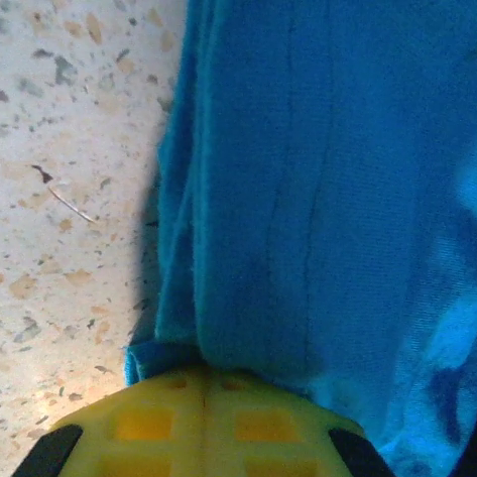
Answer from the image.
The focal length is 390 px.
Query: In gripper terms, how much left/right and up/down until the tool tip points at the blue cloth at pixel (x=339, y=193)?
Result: Aligning the claw with the blue cloth at pixel (x=339, y=193) in the gripper frame takes 26 millimetres to the right and 47 millimetres up.
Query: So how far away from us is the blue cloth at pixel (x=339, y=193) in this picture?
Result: The camera is separated from the blue cloth at pixel (x=339, y=193) by 76 millimetres.
